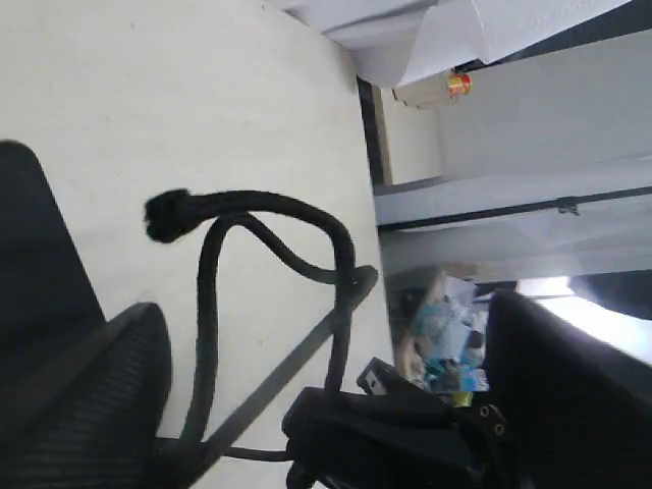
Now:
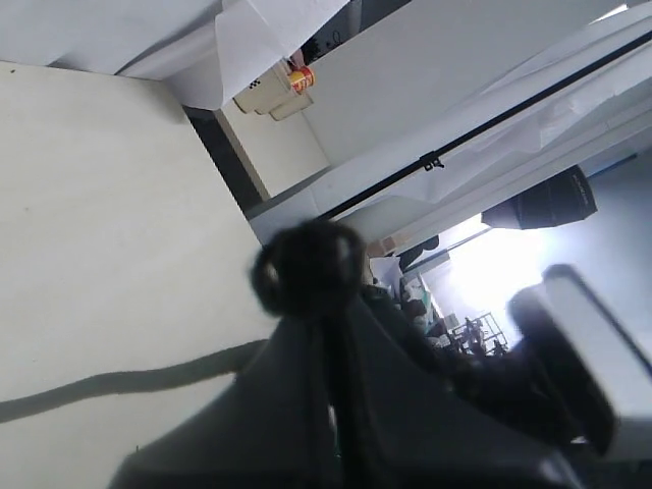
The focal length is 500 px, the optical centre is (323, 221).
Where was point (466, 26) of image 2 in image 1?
[635, 86]
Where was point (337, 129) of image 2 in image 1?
[463, 143]
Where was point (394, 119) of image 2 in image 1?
[524, 153]
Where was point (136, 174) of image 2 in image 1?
[313, 124]
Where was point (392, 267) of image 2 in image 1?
[466, 293]
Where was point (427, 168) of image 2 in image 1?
[560, 211]
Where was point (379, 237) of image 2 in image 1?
[463, 260]
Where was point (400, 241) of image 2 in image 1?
[484, 272]
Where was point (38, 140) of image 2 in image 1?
[264, 70]
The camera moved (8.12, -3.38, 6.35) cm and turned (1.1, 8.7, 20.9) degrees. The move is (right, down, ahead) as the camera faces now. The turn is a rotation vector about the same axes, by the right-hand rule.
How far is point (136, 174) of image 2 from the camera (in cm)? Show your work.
Same point in image 1: (313, 124)
Lens distortion: small
With the camera's turn undone = (313, 124) rotated by (-1.1, -8.7, -20.9) degrees = (205, 156)
Shift in x = 205 - 136 = 69 px
Pixels from centre = 205 - 323 = -118 px
Depth = (focal length × move right - pixels from centre × move ahead) / shift = (500 × 8.12 - (-118) × 6.35) / 69 = (4060 - (-749.3)) / 69 = 4809.3 / 69 = 69.7 cm
